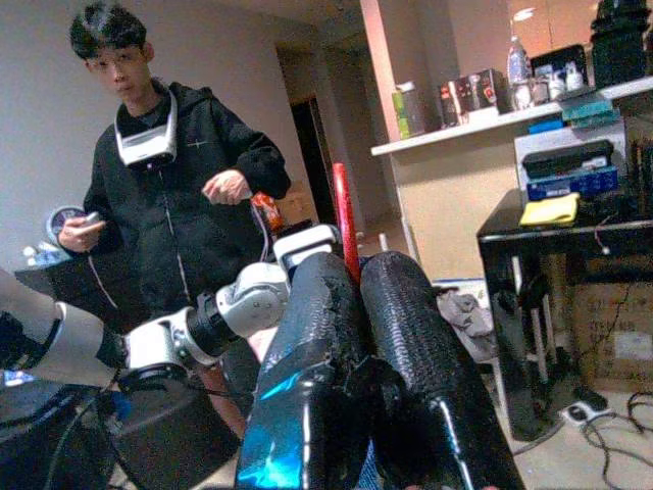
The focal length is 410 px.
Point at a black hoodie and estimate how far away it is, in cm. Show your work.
Location: (159, 214)
Edges: (124, 245), (254, 130)
Apparent size = √((254 - 124)² + (245 - 130)²) = 174 px
True size ≈ 49.7 cm
Distance = focal length · true size / apparent size = 410 · 49.7 / 174 = 117.1 cm
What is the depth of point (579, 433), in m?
1.17
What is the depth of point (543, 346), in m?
1.32
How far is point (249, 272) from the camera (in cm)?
41.3
